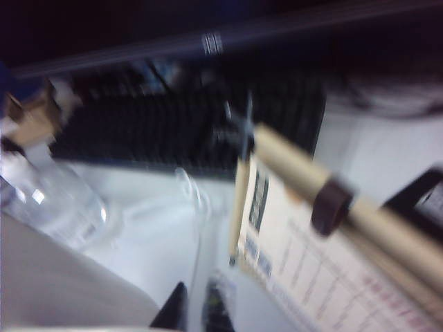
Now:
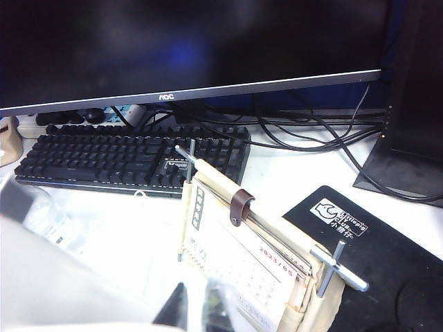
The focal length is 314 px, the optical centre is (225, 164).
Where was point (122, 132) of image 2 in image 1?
[163, 101]
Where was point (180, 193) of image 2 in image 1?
[233, 176]
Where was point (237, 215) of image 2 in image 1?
[326, 220]
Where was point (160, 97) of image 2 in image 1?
[205, 45]
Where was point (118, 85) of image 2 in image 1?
[151, 35]
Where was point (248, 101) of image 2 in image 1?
[320, 52]
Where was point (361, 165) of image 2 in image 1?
out of view
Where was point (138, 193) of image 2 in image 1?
[179, 174]
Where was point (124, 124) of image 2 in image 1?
[166, 93]
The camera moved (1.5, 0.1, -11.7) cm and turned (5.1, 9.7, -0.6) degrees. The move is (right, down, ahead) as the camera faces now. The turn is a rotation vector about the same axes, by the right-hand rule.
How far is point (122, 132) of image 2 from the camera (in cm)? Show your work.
In image 1: (163, 101)
Lens distortion: small
With the camera's turn undone = (163, 101) rotated by (-5.1, -9.7, 0.6) degrees = (107, 126)
Disparity in x = 107 − 122 = -15 px
Pixels from centre = 107 − 225 = -118 px
Depth = (focal length × move right − pixels from centre × move ahead) / disparity = (314 × 1.5 − (-118) × (-11.7)) / (-15) = (471 − 1380.6) / (-15) = -909.6 / (-15) = 60.6 cm
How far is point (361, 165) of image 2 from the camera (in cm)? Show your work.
In image 1: out of view, so can't triangulate
Depth ≈ 51.1 cm
